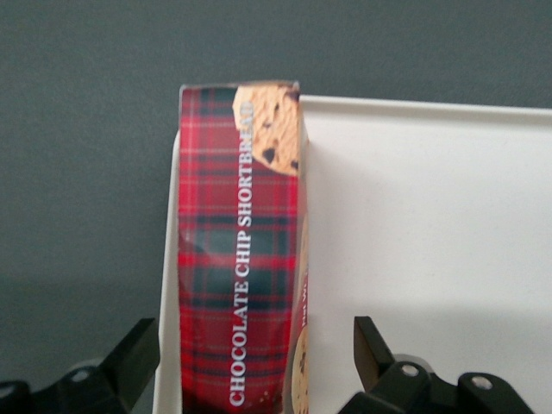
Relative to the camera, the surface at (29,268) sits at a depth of 199 millimetres.
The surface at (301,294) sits 122 millimetres from the camera.
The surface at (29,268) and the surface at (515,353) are 284 millimetres apart.
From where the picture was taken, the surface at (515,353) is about 185 millimetres away.
